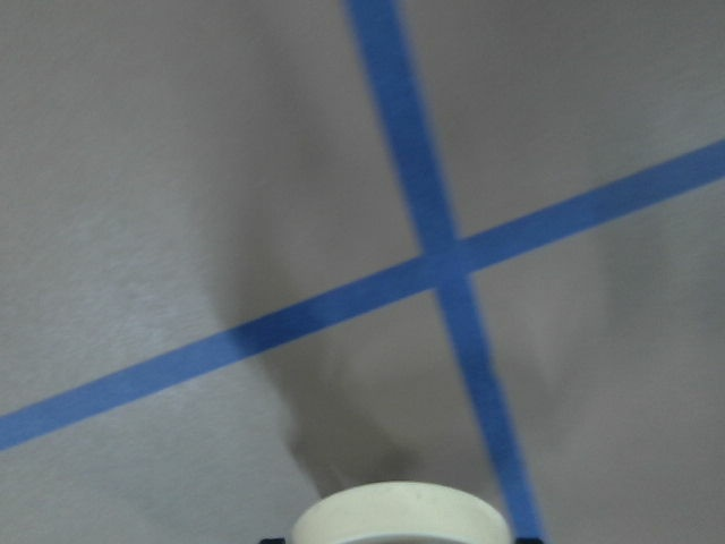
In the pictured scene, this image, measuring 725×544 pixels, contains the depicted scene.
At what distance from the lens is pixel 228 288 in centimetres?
15.0

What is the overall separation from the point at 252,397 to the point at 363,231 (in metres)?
0.064

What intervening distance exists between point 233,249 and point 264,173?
0.076ft

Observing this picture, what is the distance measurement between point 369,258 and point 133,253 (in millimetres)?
65

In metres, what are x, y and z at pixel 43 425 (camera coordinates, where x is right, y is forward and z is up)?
(-0.100, 0.164, -0.047)

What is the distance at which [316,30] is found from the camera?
0.125m

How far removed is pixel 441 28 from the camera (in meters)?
0.127

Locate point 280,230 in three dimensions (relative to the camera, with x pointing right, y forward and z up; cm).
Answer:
(-2.2, 14.4, 1.2)

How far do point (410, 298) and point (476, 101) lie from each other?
0.186 ft

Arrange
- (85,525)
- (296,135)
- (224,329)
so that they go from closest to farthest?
(296,135) → (224,329) → (85,525)

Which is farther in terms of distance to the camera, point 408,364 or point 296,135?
point 408,364

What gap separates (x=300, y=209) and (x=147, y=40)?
54 millimetres

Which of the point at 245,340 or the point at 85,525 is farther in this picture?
the point at 85,525

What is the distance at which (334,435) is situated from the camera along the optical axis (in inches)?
6.75

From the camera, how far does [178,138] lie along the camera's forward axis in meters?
0.132

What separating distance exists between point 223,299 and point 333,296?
3.2 cm

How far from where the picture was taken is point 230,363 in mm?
159

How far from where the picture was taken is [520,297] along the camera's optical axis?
154 mm

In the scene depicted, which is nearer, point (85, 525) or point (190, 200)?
point (190, 200)

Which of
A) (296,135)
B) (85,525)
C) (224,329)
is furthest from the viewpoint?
(85,525)

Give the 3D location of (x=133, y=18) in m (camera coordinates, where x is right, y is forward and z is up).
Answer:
(-0.053, 0.121, 0.059)

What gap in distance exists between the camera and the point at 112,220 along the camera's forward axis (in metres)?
0.140

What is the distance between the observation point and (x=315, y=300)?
0.500 feet
